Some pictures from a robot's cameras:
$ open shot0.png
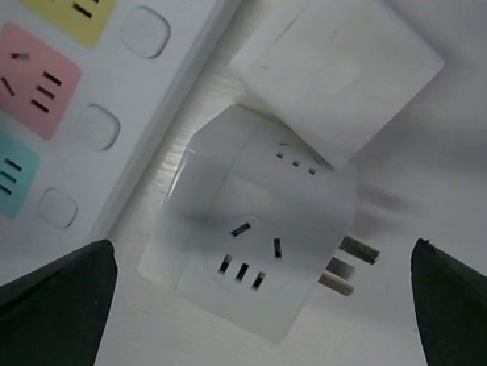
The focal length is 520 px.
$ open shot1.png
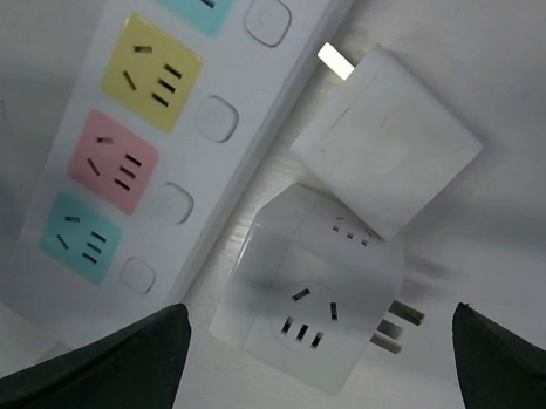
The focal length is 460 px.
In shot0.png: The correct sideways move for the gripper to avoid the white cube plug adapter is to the left.
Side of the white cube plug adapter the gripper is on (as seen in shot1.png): left
